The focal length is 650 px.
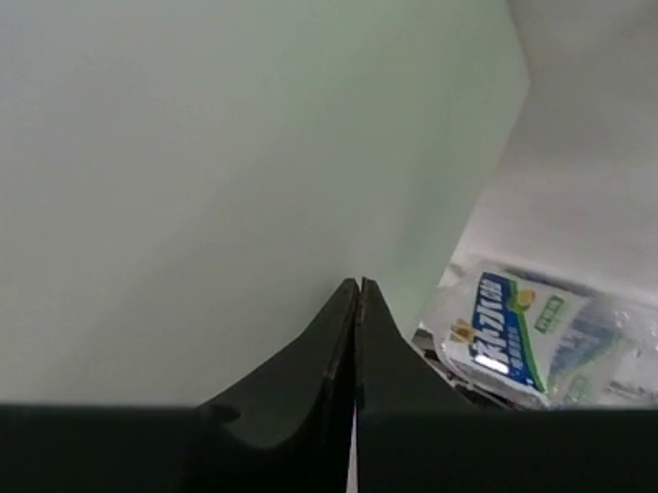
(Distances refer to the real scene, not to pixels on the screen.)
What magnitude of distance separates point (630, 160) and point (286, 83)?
141mm

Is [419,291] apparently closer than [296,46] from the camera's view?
No

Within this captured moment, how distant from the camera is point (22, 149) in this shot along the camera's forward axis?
113 millimetres

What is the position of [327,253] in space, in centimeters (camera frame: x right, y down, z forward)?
(0.0, 0.1, 14.2)

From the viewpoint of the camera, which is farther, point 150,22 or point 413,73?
point 413,73

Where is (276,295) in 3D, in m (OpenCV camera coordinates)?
(-0.010, 0.010, 0.133)

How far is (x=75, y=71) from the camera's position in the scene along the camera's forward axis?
11.8 centimetres

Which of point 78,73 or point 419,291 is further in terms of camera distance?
point 419,291

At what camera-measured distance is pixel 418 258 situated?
6.72 inches

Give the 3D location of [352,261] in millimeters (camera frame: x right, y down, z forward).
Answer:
(6, 3, 149)

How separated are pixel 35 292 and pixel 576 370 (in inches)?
11.39

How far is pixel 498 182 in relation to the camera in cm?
29.2

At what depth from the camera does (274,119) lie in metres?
0.133

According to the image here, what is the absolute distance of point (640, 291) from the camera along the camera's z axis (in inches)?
11.87

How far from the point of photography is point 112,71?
120 millimetres

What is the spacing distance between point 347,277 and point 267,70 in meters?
0.048

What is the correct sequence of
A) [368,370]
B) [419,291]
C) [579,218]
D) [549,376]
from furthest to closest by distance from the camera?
[549,376] → [579,218] → [419,291] → [368,370]

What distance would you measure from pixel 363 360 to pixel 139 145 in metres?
0.059

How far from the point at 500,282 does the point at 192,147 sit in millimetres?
280

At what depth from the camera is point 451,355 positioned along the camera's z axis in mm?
375

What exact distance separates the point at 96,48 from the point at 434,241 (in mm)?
97

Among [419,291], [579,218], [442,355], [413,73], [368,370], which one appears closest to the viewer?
[368,370]

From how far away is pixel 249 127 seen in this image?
130mm
